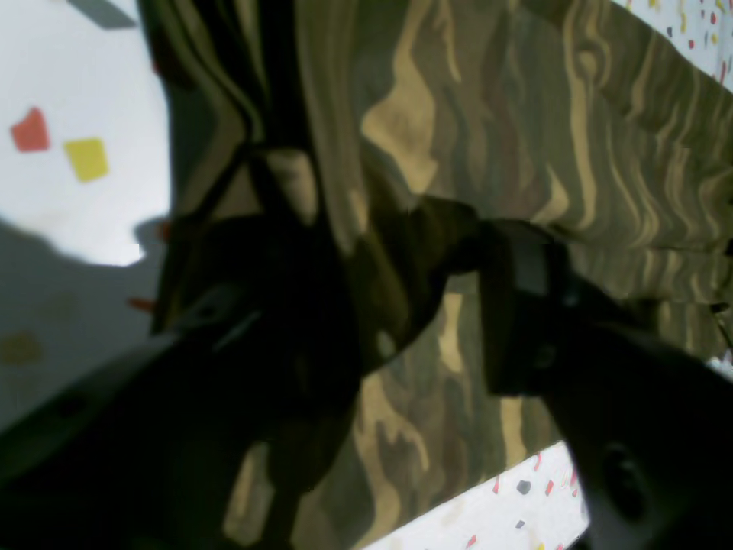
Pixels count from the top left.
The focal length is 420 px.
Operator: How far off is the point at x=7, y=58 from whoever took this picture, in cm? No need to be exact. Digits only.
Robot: 9
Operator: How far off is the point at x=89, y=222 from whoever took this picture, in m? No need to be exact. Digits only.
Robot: 0.10
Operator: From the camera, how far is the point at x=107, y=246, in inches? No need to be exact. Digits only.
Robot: 4
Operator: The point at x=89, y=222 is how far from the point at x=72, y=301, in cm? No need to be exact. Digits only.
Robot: 2
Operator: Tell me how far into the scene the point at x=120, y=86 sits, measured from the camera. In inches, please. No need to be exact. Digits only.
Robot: 4
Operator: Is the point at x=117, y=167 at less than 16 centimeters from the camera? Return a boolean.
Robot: True
